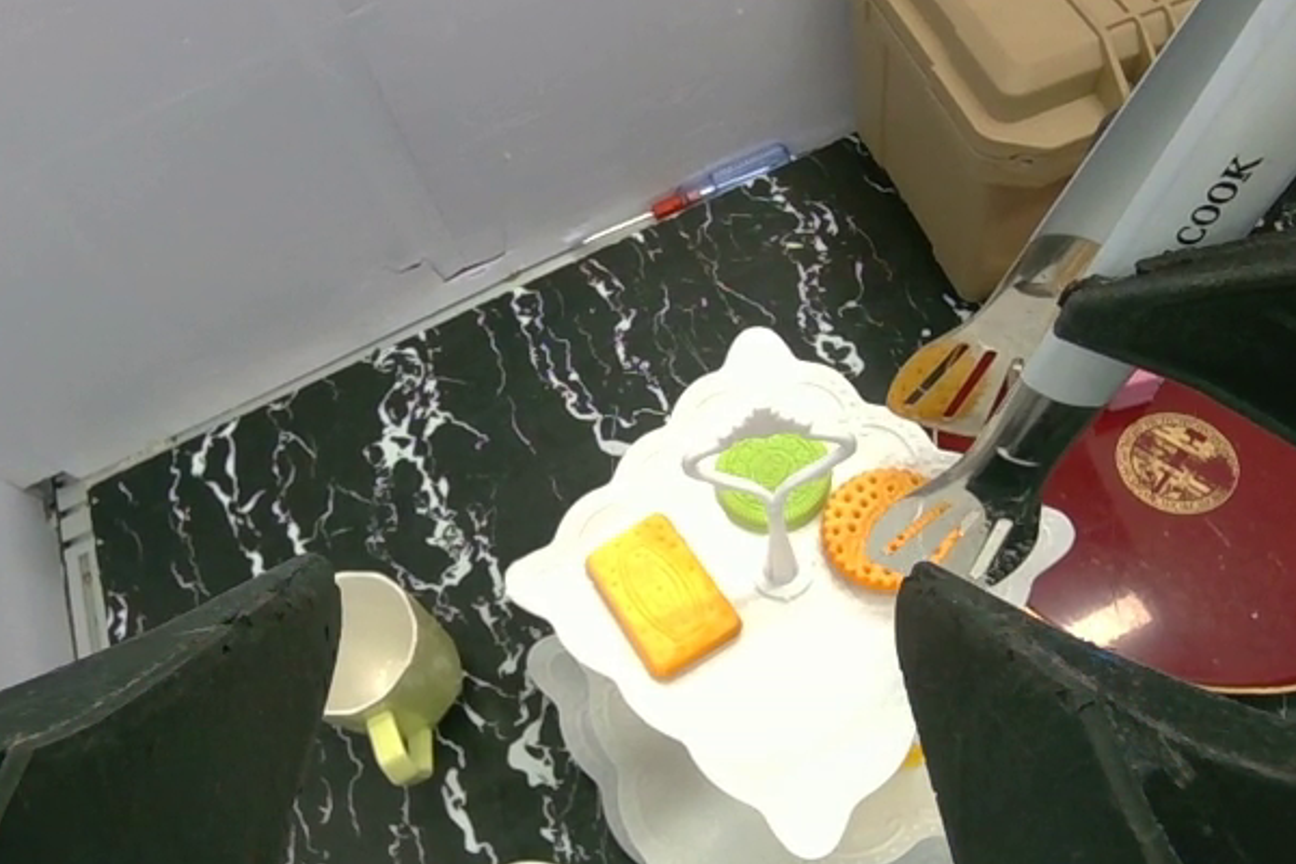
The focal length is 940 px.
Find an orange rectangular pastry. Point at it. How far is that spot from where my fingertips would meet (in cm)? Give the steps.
Where the fingertips would meet: at (613, 572), depth ~ 14.9 cm
Orange rectangular pastry: at (668, 603), depth ~ 33.1 cm
Forward = object depth - fingertip depth = 33.1 - 14.9 = 18.2 cm
Right of the fingertips ~ 1.6 cm
Down from the fingertips ~ 3.3 cm
Total distance = sqrt(forward**2 + right**2 + down**2) = sqrt(18.2**2 + 1.6**2 + 3.3**2) = 18.6 cm
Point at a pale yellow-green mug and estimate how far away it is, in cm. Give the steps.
Pixel: (394, 687)
Edge pixels: (386, 777), (401, 590)
Size in the image = sqrt((401 - 386)**2 + (777 - 590)**2) = 188 px
Physical size ~ 9.9 cm
Distance from the camera = focal length * physical size / size in the image = 940 * 9.9 / 188 = 49.5 cm
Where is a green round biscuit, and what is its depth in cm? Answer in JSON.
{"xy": [763, 461], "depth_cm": 35.3}
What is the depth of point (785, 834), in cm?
28.8
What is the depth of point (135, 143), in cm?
57.2
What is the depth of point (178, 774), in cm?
9.7
